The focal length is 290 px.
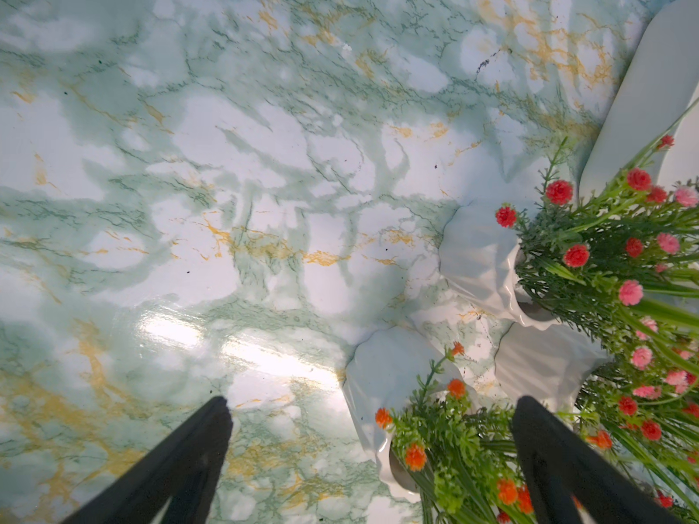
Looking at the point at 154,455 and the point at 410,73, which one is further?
the point at 410,73

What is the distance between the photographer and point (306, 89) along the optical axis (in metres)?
0.21

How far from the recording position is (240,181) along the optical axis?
211 millimetres

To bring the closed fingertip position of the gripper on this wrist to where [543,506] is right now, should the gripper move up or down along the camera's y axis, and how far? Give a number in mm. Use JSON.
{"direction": "down", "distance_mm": 17}

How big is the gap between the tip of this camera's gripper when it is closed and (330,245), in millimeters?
154

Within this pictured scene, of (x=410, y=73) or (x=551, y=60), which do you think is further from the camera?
(x=551, y=60)

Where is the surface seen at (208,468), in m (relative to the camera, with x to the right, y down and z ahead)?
(-0.041, 0.056, 0.091)

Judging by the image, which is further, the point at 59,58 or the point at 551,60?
the point at 551,60

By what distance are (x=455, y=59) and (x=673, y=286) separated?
0.21 m

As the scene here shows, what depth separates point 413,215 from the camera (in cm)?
25.5

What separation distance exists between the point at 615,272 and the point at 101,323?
0.31 m

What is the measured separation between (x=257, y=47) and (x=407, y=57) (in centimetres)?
11.4

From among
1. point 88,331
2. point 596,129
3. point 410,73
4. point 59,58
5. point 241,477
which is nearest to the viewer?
point 59,58

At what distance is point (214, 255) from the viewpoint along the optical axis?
216mm

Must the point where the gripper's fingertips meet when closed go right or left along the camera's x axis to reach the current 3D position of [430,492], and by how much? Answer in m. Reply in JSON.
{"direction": "right", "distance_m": 0.035}

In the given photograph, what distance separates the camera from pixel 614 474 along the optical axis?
0.06 meters

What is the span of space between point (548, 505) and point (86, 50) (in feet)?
0.95

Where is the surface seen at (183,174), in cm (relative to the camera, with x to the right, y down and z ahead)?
(-11.1, -5.6, 20.1)

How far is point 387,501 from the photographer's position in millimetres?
307

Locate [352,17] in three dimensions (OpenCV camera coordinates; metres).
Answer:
(0.003, -0.171, 0.209)

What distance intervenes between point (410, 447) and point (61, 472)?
0.25 meters

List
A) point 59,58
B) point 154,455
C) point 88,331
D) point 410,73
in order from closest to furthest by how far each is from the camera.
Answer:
point 154,455
point 59,58
point 88,331
point 410,73

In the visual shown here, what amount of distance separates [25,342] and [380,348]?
9.11 inches

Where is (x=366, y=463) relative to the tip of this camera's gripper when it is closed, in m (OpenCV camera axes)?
(0.012, 0.135, 0.193)

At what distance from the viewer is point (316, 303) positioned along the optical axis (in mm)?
245

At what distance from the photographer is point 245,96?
20.1 cm

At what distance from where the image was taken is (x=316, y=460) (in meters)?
0.27
